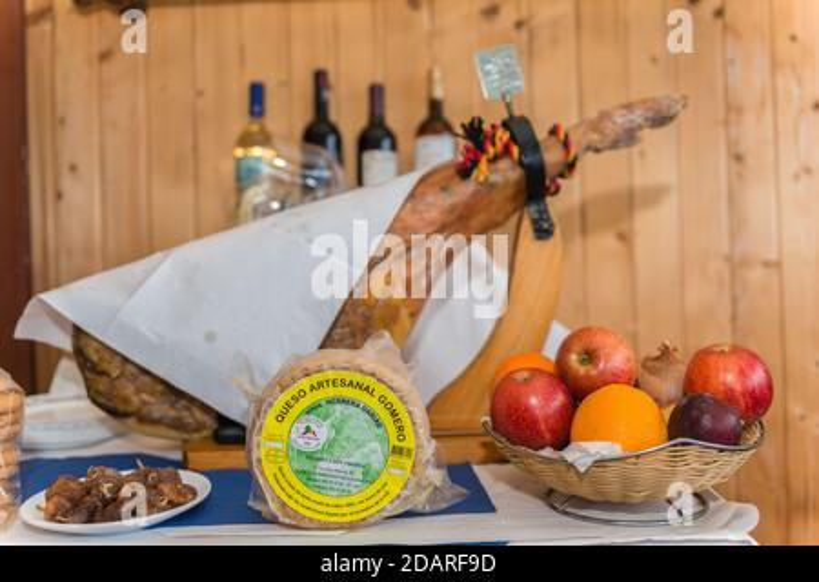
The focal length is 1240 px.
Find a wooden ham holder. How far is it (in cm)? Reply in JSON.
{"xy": [501, 346], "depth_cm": 129.2}
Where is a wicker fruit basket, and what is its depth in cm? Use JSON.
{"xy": [637, 468], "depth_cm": 95.8}
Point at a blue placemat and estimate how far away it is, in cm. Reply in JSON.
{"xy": [224, 488], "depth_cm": 110.2}
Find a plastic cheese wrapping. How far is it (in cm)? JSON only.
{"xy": [344, 441], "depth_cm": 98.6}
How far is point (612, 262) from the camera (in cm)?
166.3
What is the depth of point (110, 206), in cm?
167.9
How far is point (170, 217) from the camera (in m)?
1.679
